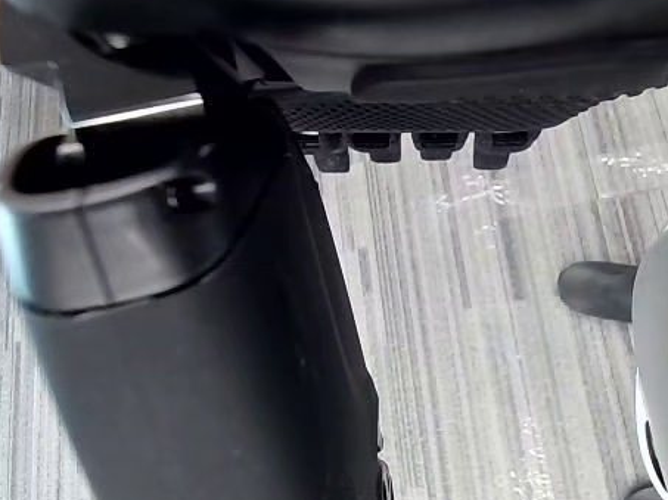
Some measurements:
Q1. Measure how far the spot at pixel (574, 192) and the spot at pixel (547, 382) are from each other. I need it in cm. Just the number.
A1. 25.0

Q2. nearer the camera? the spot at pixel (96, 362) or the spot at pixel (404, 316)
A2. spot at pixel (96, 362)

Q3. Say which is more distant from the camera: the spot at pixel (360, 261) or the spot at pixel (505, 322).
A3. spot at pixel (360, 261)

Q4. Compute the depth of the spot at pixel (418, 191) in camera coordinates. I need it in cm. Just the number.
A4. 65.3

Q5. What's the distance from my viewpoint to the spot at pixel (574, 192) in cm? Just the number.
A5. 55.9

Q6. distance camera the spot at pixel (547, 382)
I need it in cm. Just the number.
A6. 54.1

